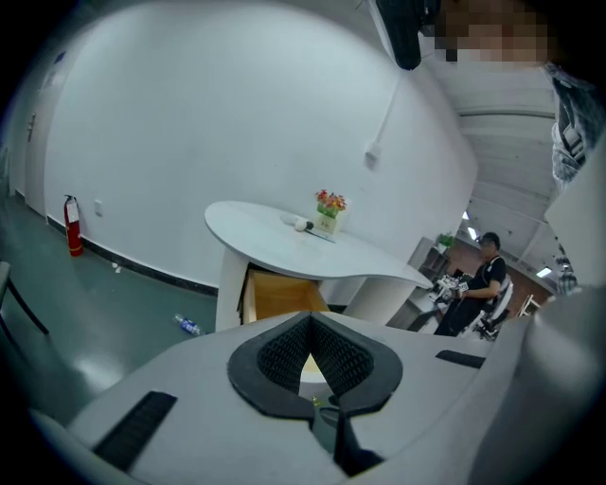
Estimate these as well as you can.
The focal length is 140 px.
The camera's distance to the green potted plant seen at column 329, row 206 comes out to 0.620 m.
